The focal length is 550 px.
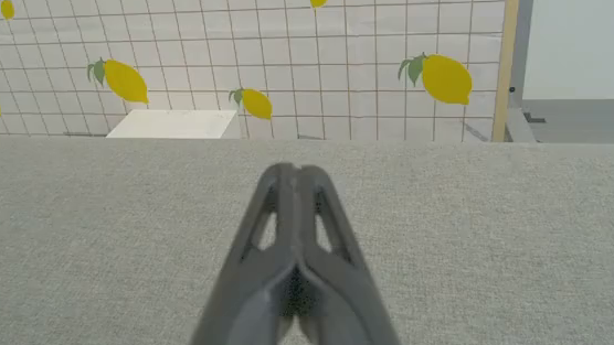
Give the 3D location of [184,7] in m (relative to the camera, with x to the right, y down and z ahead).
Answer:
(-0.207, -0.282, 0.904)

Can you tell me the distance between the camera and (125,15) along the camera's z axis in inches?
36.55

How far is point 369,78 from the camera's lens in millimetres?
917

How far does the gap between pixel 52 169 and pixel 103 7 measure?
1.909 ft

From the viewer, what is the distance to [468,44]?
85.6 cm

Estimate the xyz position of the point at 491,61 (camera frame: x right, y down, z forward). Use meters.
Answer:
(0.291, -0.176, 0.864)

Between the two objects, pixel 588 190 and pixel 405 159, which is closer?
pixel 588 190

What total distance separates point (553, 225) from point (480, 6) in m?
0.58

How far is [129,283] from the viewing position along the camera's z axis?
0.31m

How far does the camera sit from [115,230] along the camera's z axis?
0.36 metres

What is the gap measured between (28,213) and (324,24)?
61.1 centimetres

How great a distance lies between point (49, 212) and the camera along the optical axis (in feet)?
1.25

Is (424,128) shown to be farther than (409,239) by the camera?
Yes

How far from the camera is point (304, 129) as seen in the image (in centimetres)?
98.1

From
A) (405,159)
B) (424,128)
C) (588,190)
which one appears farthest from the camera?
(424,128)

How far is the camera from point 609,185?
0.37 meters

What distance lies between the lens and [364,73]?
91.4 cm

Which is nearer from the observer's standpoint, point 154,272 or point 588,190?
point 154,272

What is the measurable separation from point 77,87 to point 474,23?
2.394ft

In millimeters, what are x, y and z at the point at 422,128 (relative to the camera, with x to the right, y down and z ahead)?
(194, -75, 928)

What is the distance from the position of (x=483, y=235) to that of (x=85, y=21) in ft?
2.80

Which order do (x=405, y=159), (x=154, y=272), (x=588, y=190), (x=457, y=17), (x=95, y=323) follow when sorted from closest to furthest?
(x=95, y=323) → (x=154, y=272) → (x=588, y=190) → (x=405, y=159) → (x=457, y=17)

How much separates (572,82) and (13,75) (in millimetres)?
1079
